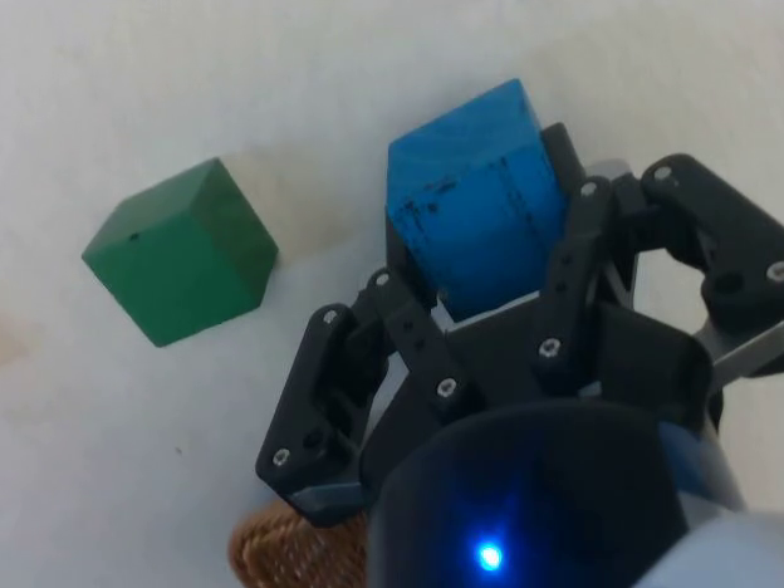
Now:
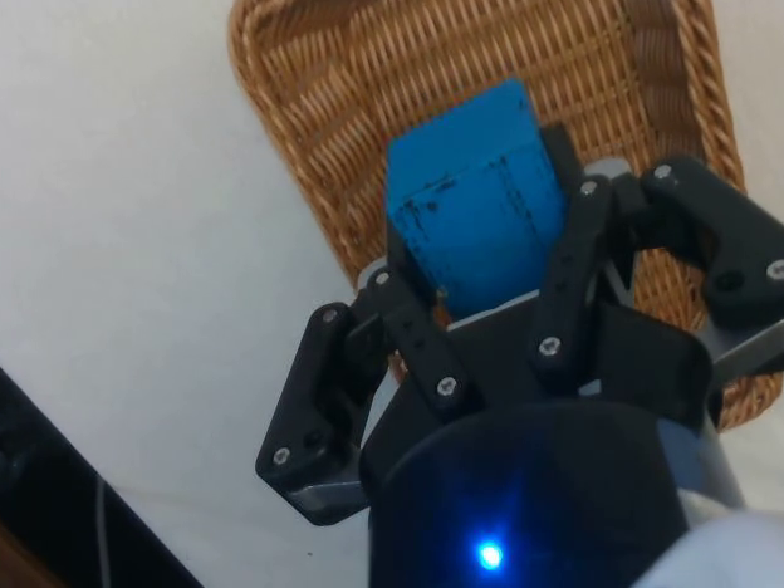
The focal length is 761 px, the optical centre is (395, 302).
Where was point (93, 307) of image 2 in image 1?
out of view
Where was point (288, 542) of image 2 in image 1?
out of view
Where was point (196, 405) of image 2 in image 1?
out of view
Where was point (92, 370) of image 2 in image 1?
out of view
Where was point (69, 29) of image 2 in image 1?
[67, 497]
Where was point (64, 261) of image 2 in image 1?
out of view
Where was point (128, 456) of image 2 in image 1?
out of view
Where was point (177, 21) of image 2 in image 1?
[170, 486]
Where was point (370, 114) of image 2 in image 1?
[354, 548]
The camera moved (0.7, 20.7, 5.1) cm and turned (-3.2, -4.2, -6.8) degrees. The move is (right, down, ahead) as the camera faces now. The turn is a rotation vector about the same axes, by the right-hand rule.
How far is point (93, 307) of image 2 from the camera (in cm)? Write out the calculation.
In image 1: out of view, so can't triangulate
Estimated depth ≈ 51.1 cm
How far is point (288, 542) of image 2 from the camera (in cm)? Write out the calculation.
In image 1: out of view, so can't triangulate
Estimated depth ≈ 62.8 cm
